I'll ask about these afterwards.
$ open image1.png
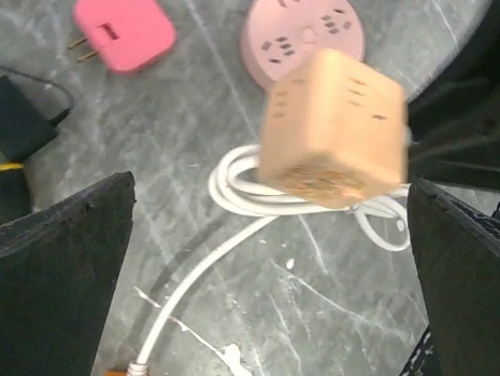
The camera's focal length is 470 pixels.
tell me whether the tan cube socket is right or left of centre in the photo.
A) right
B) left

A

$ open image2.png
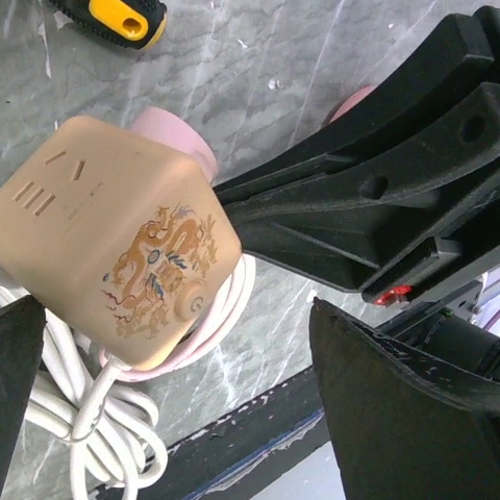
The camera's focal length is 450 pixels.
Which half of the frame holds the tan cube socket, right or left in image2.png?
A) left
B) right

A

